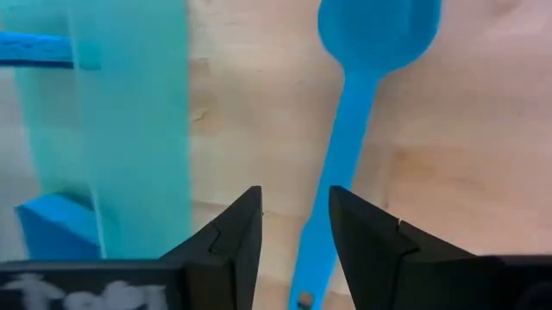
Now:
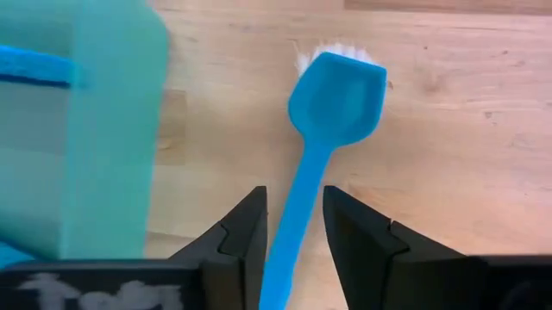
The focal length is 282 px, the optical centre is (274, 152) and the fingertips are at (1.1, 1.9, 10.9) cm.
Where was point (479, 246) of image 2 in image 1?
out of view
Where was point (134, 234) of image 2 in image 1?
[177, 203]
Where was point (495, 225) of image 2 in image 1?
out of view
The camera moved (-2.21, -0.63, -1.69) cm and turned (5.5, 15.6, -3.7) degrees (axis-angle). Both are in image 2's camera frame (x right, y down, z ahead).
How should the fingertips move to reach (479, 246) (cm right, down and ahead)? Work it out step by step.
Match in image 1: out of view, so can't triangulate
Estimated depth ≈ 14.7 cm
Right of the camera ≈ 10.8 cm
Down from the camera ≈ 5.0 cm
From the fingertips = (right, down, depth) - fingertips = (10.8, 5.0, 14.7) - (1.1, 1.9, 10.9) = (9.7, 3.1, 3.8) cm
Between the fingers? no
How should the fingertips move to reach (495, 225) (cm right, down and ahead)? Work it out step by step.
Match in image 1: out of view, so can't triangulate
Estimated depth ≈ 14.4 cm
Right of the camera ≈ 11.5 cm
Down from the camera ≈ 3.8 cm
From the fingertips = (right, down, depth) - fingertips = (11.5, 3.8, 14.4) - (1.1, 1.9, 10.9) = (10.4, 1.9, 3.5) cm
Between the fingers? no
